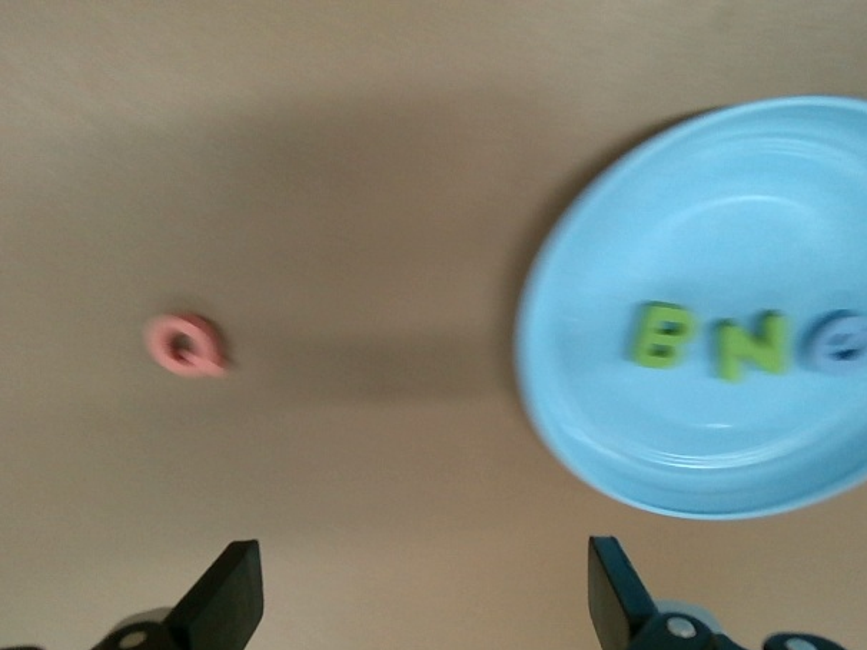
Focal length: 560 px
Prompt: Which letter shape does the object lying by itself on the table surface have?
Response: The letter Q

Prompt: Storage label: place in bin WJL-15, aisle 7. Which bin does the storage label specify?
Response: WJL-15

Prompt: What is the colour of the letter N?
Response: Yellowish green

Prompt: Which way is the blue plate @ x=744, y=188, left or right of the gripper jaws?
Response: right

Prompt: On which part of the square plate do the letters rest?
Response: The plate is round rather than square, and the letters rest on its inner flat area.

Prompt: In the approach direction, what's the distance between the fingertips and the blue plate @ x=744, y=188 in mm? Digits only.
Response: 82

